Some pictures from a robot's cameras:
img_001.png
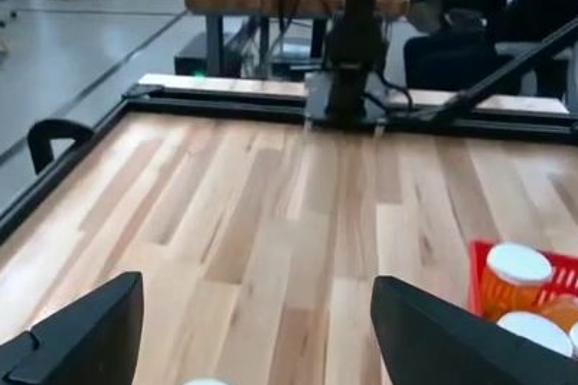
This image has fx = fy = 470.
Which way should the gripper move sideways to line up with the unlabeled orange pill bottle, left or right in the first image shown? Right
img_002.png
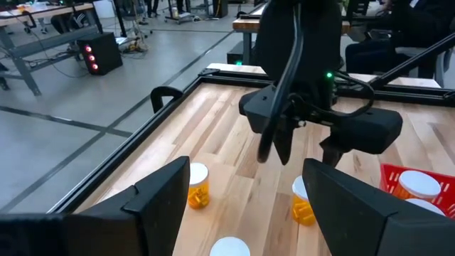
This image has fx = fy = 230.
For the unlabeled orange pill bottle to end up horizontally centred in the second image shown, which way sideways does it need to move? Left
